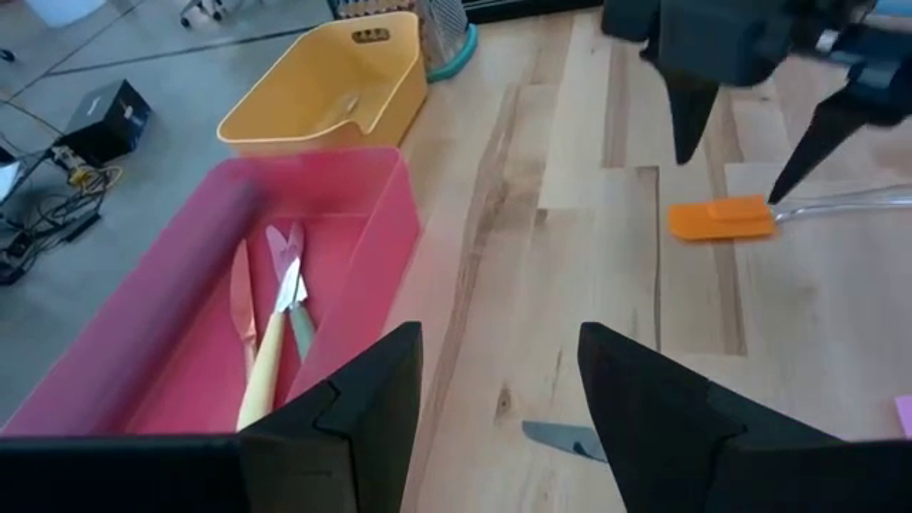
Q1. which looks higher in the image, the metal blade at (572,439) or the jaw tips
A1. the jaw tips

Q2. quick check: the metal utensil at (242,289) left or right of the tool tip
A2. left

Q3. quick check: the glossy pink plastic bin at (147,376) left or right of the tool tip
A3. left

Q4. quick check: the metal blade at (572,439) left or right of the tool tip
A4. right

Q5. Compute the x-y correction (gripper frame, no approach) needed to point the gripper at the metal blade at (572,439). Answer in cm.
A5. right: 4.9 cm; down: 11.6 cm

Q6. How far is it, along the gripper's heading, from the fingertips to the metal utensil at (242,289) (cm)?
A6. 24.8 cm

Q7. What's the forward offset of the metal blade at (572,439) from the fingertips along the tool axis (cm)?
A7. 10.0 cm

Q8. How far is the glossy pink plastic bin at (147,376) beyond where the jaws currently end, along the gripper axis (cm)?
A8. 19.5 cm

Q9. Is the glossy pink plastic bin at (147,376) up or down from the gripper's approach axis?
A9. down

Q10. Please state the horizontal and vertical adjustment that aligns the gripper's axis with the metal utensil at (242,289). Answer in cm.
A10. left: 18.8 cm; down: 9.5 cm

